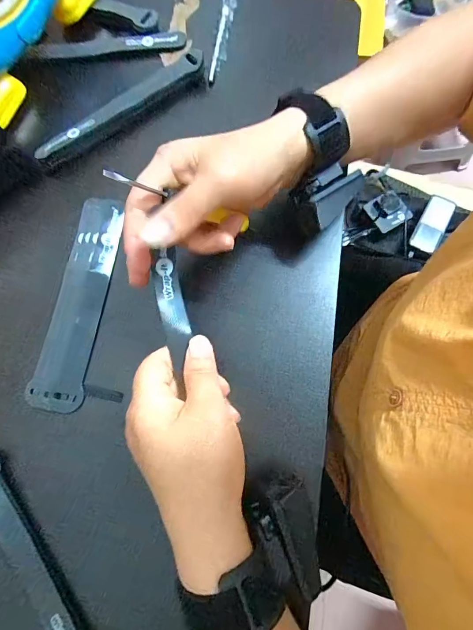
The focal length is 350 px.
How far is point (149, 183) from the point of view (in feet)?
0.78

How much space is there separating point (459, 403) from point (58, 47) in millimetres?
515

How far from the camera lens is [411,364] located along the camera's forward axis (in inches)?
9.77

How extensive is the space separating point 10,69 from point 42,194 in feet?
0.45

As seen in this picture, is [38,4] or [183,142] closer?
[183,142]

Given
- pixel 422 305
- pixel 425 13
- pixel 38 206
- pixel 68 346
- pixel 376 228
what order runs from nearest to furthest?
pixel 422 305 → pixel 68 346 → pixel 38 206 → pixel 376 228 → pixel 425 13

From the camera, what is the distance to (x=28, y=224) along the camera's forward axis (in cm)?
35.0

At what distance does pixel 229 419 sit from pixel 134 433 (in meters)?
0.06

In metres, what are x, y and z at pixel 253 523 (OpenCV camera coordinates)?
(0.010, 0.132, 0.219)

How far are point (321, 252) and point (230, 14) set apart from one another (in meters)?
0.30

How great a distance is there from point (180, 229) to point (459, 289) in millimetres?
197

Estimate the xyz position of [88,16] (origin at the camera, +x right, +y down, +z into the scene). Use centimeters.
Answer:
(-16.6, -33.6, 38.9)

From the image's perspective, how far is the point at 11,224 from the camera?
0.34 m

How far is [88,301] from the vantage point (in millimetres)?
322

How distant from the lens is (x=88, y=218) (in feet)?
1.11

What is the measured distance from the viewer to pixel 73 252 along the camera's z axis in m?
0.33

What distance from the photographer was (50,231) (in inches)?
14.05

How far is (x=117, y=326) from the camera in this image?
1.051 feet

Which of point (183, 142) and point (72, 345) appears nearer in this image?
point (183, 142)

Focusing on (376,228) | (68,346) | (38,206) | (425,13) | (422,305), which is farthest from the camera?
(425,13)

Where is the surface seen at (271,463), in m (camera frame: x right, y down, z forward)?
(0.027, 0.115, 0.267)

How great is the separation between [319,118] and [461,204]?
66.2 cm

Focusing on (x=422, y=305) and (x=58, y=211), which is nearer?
(x=422, y=305)
